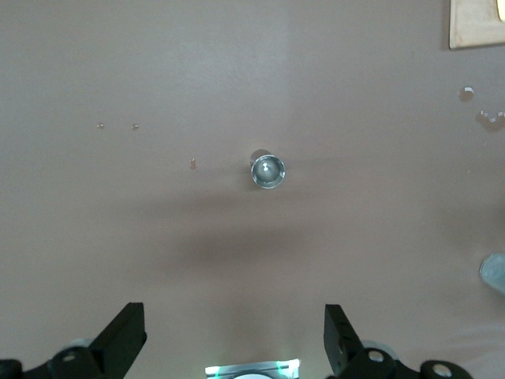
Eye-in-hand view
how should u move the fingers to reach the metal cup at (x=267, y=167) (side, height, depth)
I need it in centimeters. 3.1 centimeters right, 7.3 centimeters up, 39.2 centimeters forward
